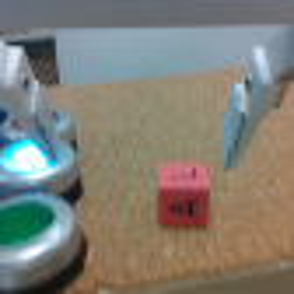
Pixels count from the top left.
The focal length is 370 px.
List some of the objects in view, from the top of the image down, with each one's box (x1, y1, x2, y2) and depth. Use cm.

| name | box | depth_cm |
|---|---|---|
| red letter cube | [158, 164, 210, 228] | 25.9 |
| silver green button | [0, 192, 80, 294] | 24.3 |

